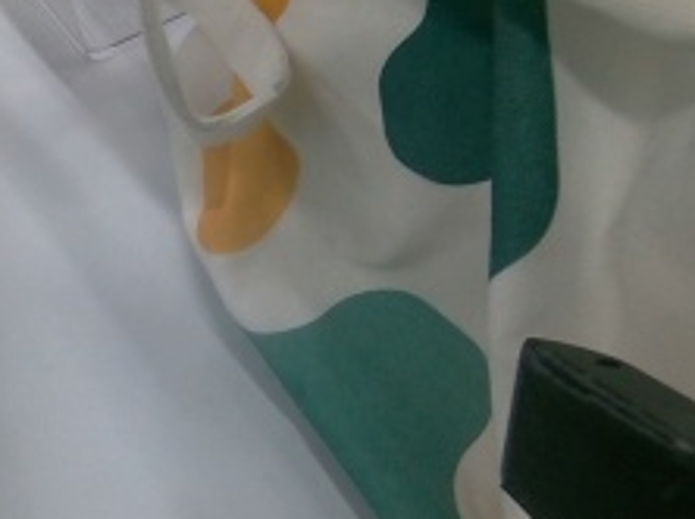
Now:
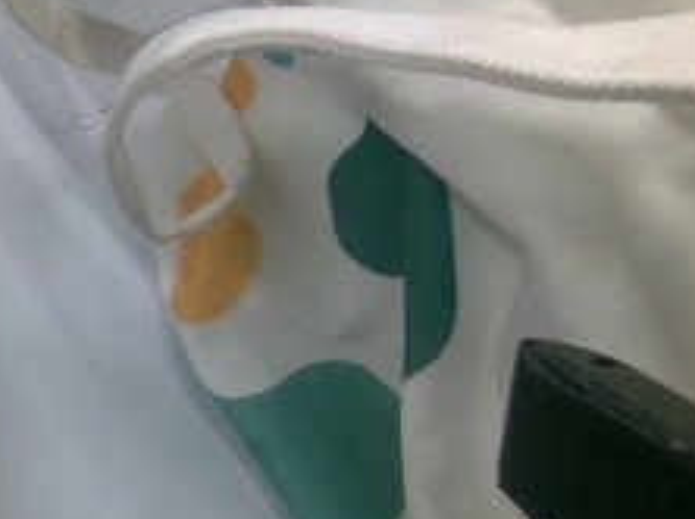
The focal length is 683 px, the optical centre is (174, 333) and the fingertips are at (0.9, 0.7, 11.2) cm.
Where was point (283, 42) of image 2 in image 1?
out of view
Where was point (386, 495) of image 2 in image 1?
[446, 432]
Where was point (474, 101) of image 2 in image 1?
out of view
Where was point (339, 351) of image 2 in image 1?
[389, 279]
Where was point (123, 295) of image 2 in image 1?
[143, 232]
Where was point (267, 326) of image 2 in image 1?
[306, 254]
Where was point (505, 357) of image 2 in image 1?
[624, 239]
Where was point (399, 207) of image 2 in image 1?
[468, 97]
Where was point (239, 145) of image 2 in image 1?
[273, 53]
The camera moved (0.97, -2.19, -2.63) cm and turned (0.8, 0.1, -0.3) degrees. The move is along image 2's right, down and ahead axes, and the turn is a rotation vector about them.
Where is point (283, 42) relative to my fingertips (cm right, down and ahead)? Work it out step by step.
Same point in image 1: out of view, so can't triangulate
Depth ~ 12.2 cm
Right of the camera = (x - centre x) * depth / focal length = (283 - 174) * 12.2 / 683 = 1.9 cm
Down from the camera = (y - centre y) * depth / focal length = (42 - 333) * 12.2 / 683 = -5.2 cm
From the fingertips = (right, down, depth) - fingertips = (1.9, -5.2, 12.2) - (0.9, 0.7, 11.2) = (1.0, -5.9, 1.0) cm
Would closing now pinch that exact spot? no
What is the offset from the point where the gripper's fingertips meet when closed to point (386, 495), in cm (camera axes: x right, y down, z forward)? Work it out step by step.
Same point in image 1: (446, 432)
Lens distortion: small
Corrected for the turn = (446, 432) rotated by (-0.8, -0.1, 0.3) degrees = (445, 443)
Parallax in x = 445 - 386 = 59 px
Pixels from centre = 445 - 174 = 271 px
Depth = (focal length * move right - pixels from centre * move ahead) / parallax = (683 * 0.97 - 271 * (-2.63)) / 59 = (662.51 - (-712.73)) / 59 = 1375.24 / 59 = 23.3 cm
Right of the camera = (x - centre x) * depth / focal length = (386 - 174) * 23.3 / 683 = 7.2 cm
Down from the camera = (y - centre y) * depth / focal length = (495 - 333) * 23.3 / 683 = 5.5 cm
From the fingertips = (right, down, depth) - fingertips = (7.2, 5.5, 23.3) - (0.9, 0.7, 11.2) = (6.3, 4.8, 12.1) cm
Would closing now pinch that exact spot? no
